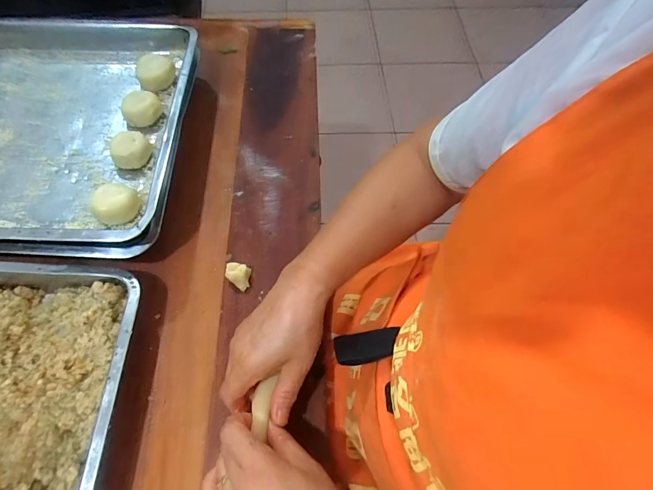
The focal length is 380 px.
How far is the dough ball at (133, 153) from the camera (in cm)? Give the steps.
Edges: (109, 150), (152, 150)
Actual span ≈ 5.7 cm
Apparent span = 152 − 109 = 43 px
Depth = focal length × actual span ÷ apparent span = 380 × 5.7 ÷ 43 = 50.4 cm
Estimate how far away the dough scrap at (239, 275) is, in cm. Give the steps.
Edges: (240, 262), (240, 291)
Actual span ≈ 3.4 cm
Apparent span = 291 − 262 = 29 px
Depth = focal length × actual span ÷ apparent span = 380 × 3.4 ÷ 29 = 44.6 cm
